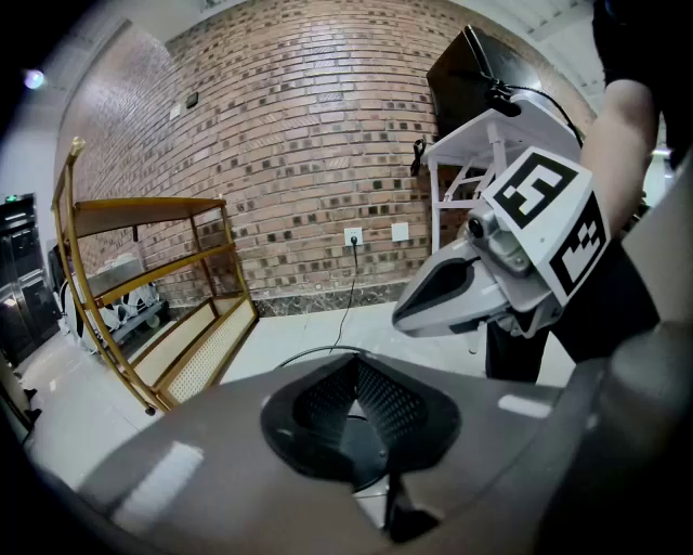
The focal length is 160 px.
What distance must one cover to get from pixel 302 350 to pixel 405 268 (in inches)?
25.74

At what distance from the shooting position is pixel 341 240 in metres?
0.80

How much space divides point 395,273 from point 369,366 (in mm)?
819

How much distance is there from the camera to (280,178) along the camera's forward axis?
674mm

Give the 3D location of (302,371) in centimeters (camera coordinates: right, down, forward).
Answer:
(-2.6, 5.2, 8.0)

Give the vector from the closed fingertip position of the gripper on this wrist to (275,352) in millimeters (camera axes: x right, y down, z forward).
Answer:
(-325, 276, 510)

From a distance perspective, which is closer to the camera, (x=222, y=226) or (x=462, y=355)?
(x=462, y=355)

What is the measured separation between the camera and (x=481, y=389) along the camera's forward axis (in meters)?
0.05

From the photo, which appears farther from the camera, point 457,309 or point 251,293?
point 251,293

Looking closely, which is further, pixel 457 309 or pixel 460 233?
pixel 460 233

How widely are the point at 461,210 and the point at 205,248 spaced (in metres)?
1.46

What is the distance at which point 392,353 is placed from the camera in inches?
22.34

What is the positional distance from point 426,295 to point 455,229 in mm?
858

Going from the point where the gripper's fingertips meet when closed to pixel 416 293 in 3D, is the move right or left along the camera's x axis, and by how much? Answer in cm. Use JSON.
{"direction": "right", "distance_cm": 6.0}

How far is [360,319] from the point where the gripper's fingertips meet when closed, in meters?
0.71

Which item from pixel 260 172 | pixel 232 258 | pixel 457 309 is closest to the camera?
pixel 457 309

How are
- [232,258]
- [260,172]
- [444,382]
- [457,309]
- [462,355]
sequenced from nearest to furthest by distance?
[444,382]
[457,309]
[462,355]
[260,172]
[232,258]

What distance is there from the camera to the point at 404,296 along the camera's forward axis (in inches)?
6.76

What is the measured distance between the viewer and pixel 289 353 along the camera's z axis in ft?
2.01

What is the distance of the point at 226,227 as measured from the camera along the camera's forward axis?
67.9 cm

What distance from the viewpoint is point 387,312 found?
2.706 feet

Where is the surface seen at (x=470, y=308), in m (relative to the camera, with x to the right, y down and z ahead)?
(0.092, 0.026, 0.108)

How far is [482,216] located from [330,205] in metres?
0.72

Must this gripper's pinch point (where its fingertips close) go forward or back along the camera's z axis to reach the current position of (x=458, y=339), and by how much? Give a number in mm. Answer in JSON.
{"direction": "forward", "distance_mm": 453}

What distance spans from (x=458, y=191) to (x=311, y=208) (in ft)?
2.56

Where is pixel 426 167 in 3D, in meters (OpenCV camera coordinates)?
(0.382, -0.546, 0.698)

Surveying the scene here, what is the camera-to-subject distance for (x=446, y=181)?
718mm
